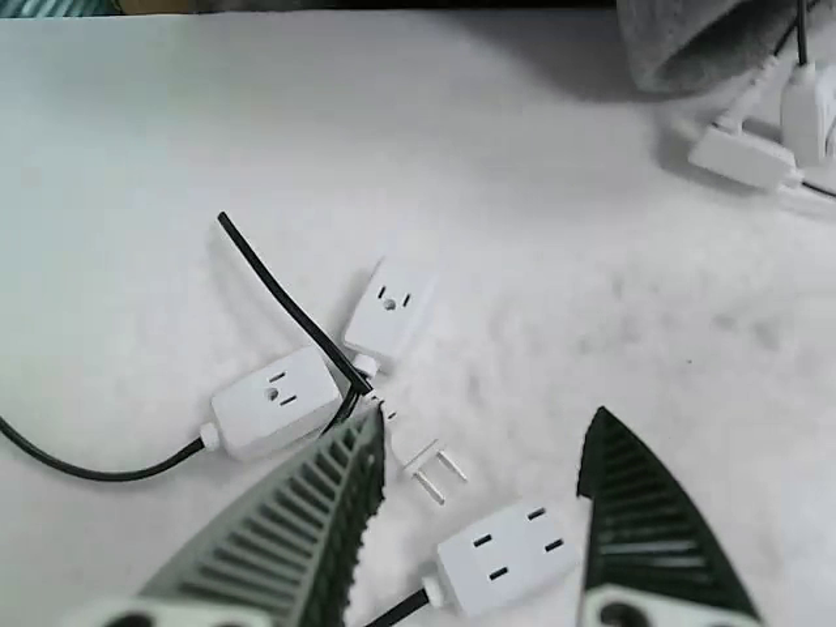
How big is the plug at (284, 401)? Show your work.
Physical size ≈ 4.9 cm
Opposite edges: (214, 438), (331, 377)
Size in pixels = √((331 - 214)² + (438 - 377)²) = 132 px
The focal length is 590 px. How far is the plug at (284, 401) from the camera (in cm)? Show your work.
Depth = focal length × physical size / size in pixels = 590 × 4.9 / 132 = 21.9 cm
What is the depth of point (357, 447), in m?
0.114
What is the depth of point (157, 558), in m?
0.218
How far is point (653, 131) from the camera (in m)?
0.294
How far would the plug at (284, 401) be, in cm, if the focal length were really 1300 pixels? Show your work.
Depth = focal length × physical size / size in pixels = 1300 × 4.9 / 132 = 48.3 cm
